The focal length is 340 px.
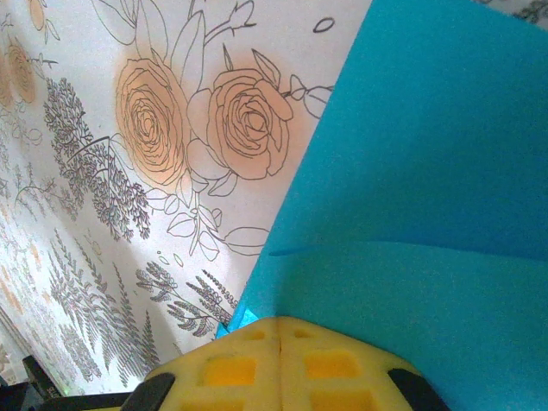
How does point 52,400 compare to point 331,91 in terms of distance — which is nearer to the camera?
point 331,91

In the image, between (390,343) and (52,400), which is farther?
(52,400)

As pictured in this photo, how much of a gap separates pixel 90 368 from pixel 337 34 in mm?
289

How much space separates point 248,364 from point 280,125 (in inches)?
2.01

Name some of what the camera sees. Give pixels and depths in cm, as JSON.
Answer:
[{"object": "paper plane", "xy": [422, 205], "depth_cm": 5.8}]

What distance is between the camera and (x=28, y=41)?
144 millimetres

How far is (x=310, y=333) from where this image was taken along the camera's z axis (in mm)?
79

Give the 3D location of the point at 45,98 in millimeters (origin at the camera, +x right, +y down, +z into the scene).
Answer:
(-103, -48, 151)

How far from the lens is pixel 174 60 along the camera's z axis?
8.9cm

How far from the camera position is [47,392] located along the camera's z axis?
0.39 m

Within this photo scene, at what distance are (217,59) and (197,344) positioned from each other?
0.10 metres

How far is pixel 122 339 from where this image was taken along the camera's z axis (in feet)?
0.60

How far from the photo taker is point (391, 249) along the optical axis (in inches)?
2.52

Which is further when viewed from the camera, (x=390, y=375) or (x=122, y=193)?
(x=122, y=193)

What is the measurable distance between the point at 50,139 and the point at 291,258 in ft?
0.48

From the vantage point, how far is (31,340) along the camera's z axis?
397 millimetres

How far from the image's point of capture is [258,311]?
9.6 centimetres

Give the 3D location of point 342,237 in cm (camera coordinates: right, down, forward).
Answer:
(1.4, 0.7, 7.0)
